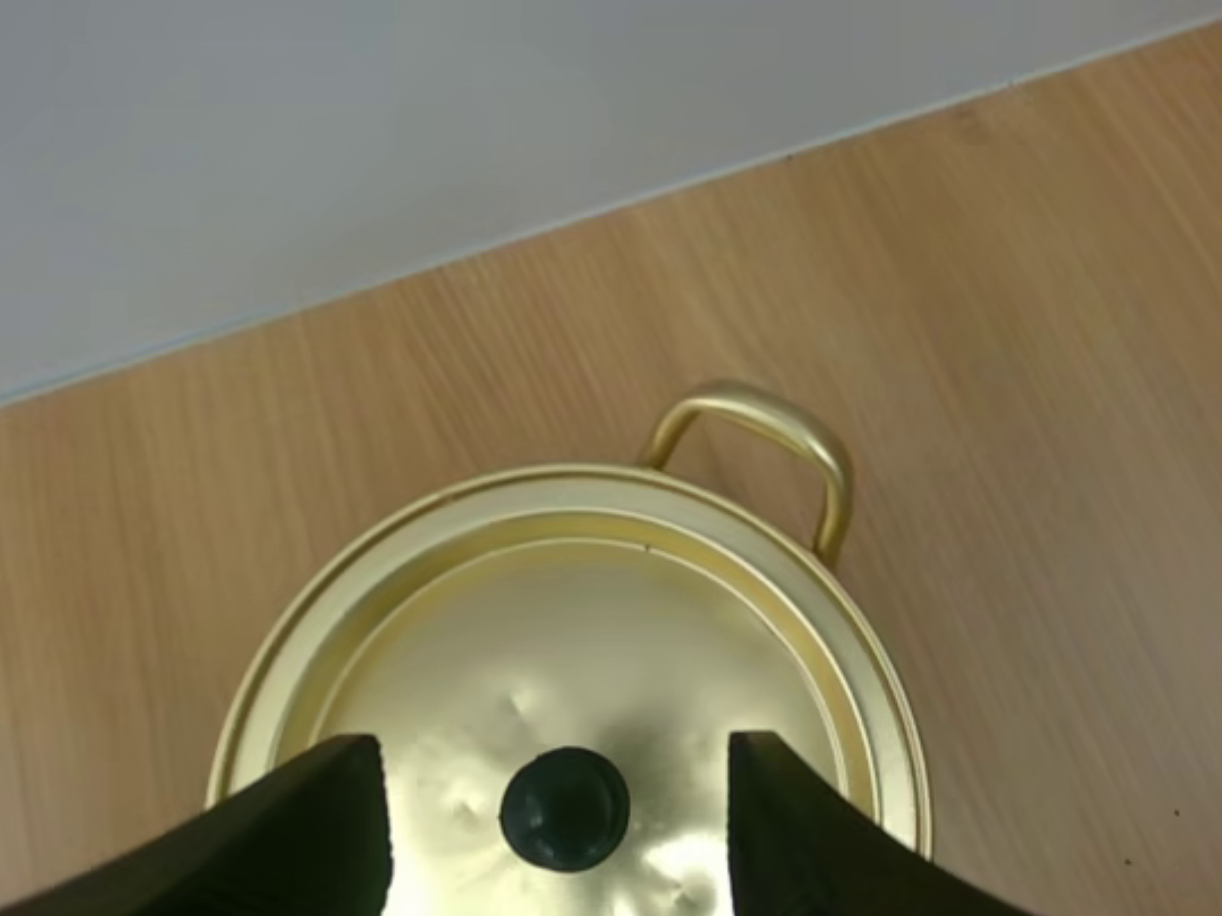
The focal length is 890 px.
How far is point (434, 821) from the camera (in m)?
0.200
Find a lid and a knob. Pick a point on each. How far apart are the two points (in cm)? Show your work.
Lid: pixel (592, 647), depth ≈ 21.3 cm
Knob: pixel (563, 808), depth ≈ 18.4 cm
Offset in the image plane ≈ 3.0 cm
Depth offset = 21.3 - 18.4 = 2.9 cm
Straight-line distance = √(offset in the image plane² + depth offset²) = √(3.0² + 2.9²) = 4.2 cm
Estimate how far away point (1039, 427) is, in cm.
30.0
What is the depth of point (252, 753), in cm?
20.3
